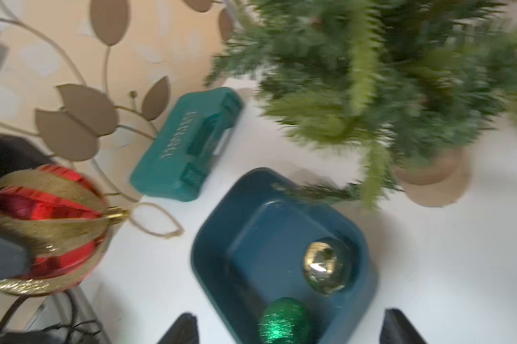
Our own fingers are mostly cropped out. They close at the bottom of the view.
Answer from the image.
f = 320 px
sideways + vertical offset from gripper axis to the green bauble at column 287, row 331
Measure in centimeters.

0.5 centimeters to the right / 22.1 centimeters down

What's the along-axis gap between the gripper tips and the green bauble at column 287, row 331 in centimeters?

roughly 16.0 centimeters

